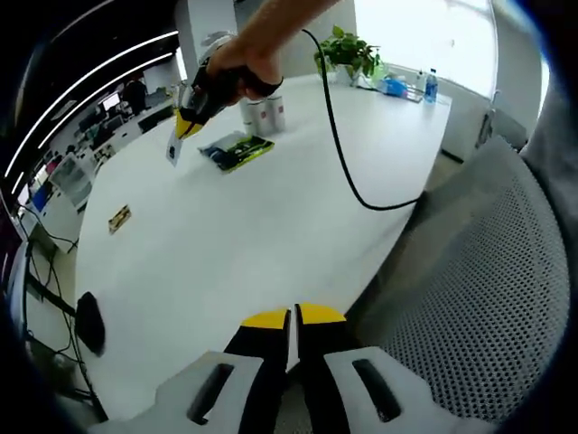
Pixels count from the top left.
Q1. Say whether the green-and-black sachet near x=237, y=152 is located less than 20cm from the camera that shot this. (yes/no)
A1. no

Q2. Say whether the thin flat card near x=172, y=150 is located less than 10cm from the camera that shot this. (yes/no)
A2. no

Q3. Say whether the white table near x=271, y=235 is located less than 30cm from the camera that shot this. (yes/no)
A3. yes

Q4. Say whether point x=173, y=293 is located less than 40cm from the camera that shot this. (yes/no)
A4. yes

